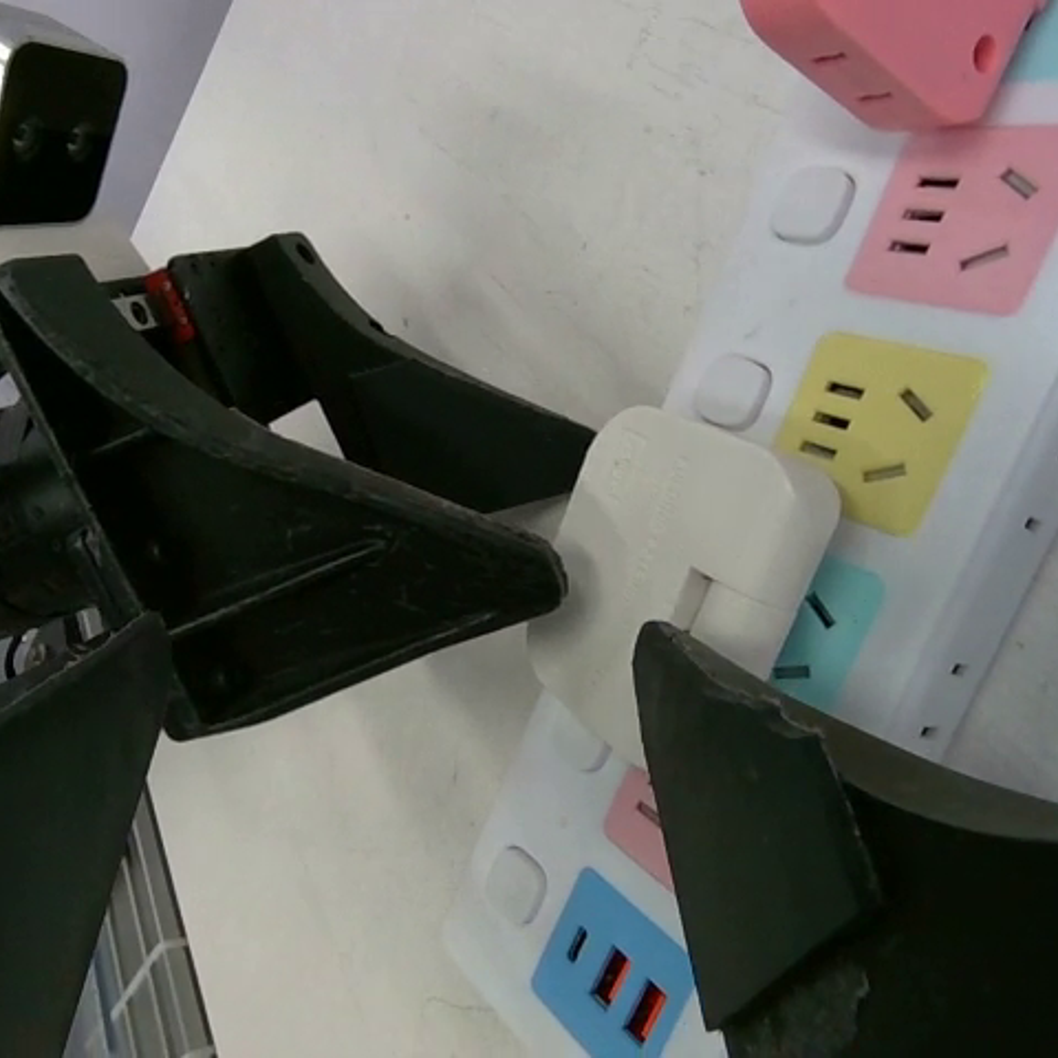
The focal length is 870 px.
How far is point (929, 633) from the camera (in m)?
0.152
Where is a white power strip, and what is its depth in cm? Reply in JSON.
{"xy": [924, 318], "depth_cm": 15.9}
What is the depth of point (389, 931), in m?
0.283
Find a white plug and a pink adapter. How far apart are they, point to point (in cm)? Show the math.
White plug: at (697, 530), depth ≈ 16.1 cm
Pink adapter: at (909, 65), depth ≈ 14.2 cm
Gap in the image plane ≈ 8.3 cm
Depth gap = 16.1 - 14.2 = 1.9 cm
Straight-line distance = √(gap in the image plane² + depth gap²) = √(8.3² + 1.9²) = 8.5 cm
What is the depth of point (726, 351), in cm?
19.1
